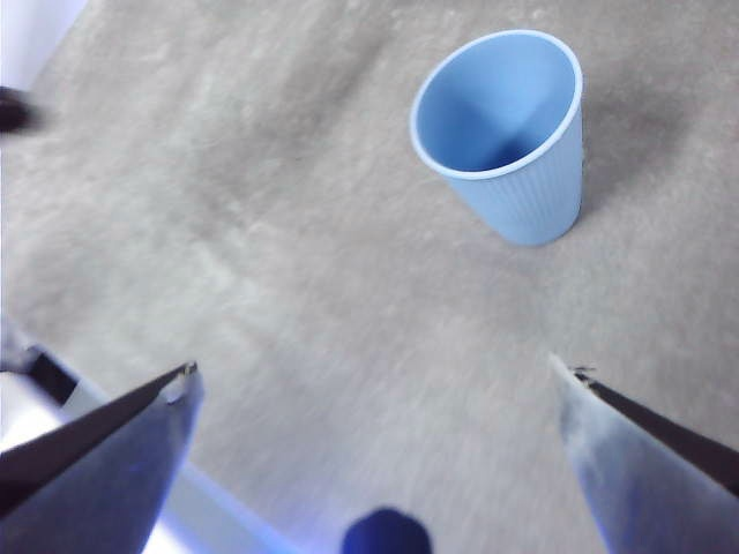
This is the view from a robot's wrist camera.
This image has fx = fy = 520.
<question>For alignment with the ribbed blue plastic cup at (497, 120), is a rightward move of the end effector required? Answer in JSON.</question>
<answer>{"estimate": true}</answer>
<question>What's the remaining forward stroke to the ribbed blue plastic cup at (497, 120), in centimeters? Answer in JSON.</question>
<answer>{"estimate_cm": 20.8}</answer>
